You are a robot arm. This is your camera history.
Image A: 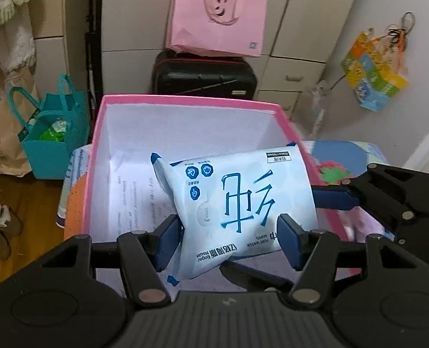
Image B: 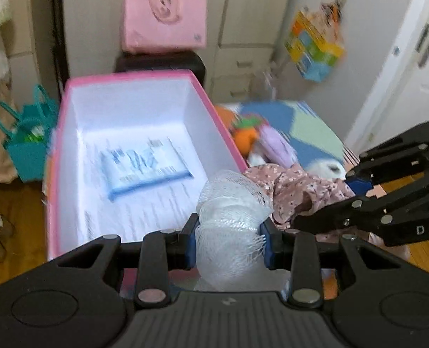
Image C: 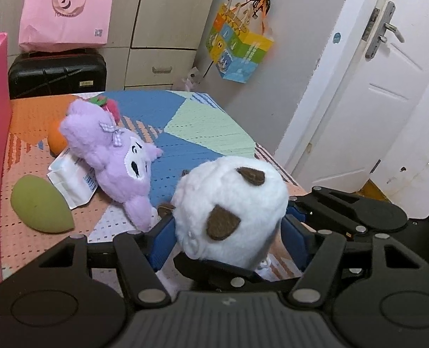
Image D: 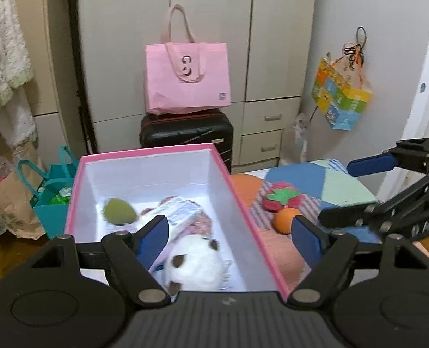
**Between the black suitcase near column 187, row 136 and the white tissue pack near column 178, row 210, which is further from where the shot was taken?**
The black suitcase.

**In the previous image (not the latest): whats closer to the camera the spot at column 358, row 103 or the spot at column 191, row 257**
The spot at column 191, row 257.

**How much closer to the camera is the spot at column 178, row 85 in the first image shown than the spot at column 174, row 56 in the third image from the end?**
15cm.

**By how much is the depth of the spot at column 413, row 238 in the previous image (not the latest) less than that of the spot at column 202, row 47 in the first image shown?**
65cm.

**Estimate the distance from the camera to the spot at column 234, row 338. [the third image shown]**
5cm.

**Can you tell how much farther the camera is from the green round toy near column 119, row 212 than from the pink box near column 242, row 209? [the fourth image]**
7cm.

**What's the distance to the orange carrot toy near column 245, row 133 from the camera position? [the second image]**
44cm.

